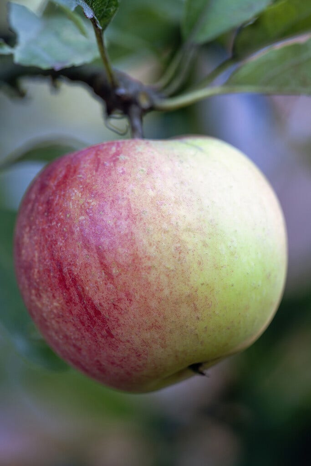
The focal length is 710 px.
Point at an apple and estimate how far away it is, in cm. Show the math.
Location: (150, 257)
Edge pixels: (18, 280), (285, 235)
Span in the image = √((285 − 18)² + (280 − 235)²) = 271 px
Actual span ≈ 7.5 cm
Depth = focal length × actual span ÷ span in the image = 710 × 7.5 ÷ 271 = 19.6 cm
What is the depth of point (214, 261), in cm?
19.1
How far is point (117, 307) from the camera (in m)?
0.191
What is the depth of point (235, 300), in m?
0.197
